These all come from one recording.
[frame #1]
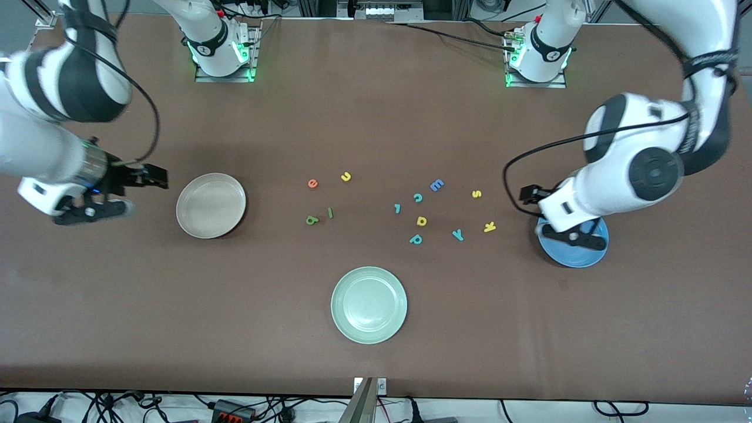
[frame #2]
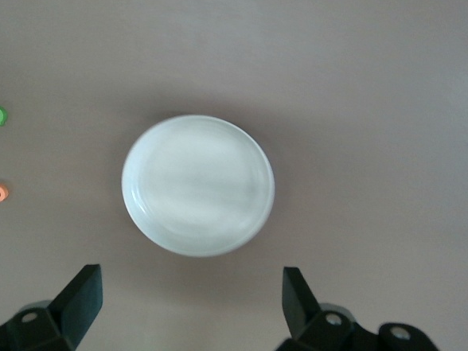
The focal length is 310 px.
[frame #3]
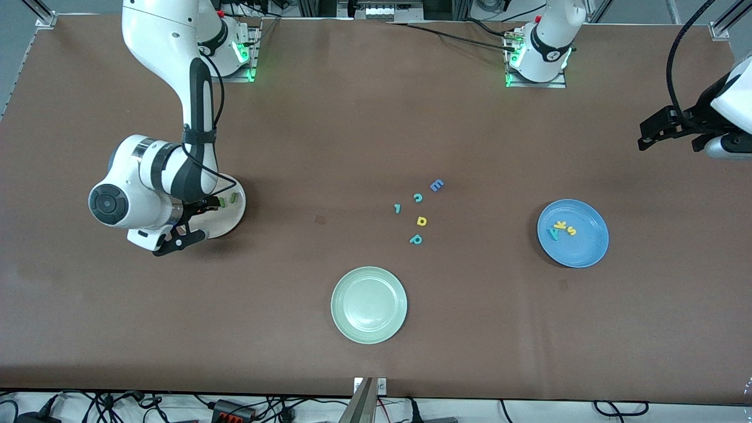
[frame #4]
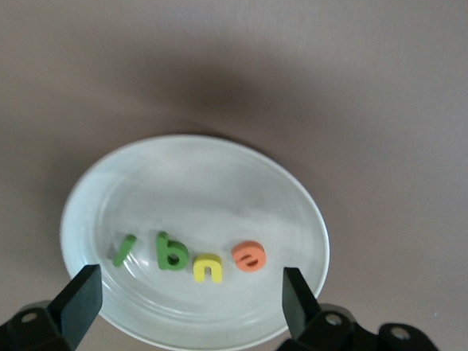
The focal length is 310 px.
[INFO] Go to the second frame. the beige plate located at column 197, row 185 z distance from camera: 42.6 cm
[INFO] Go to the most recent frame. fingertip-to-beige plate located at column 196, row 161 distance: 8.2 cm
